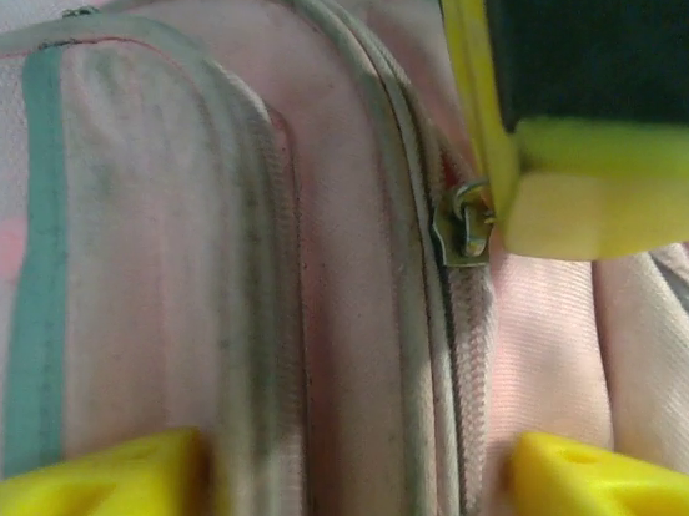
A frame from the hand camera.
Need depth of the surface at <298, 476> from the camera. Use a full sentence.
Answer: Measured from the camera, the surface at <298, 476> is 0.083 m away.
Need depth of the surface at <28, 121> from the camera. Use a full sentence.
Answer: Measured from the camera, the surface at <28, 121> is 0.109 m away.
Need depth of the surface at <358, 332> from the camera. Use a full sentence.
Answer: Measured from the camera, the surface at <358, 332> is 0.088 m away.
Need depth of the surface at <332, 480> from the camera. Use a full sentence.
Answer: Measured from the camera, the surface at <332, 480> is 0.085 m away.
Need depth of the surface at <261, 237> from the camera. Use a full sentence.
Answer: Measured from the camera, the surface at <261, 237> is 0.092 m away.
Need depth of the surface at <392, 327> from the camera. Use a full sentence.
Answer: Measured from the camera, the surface at <392, 327> is 0.085 m away.
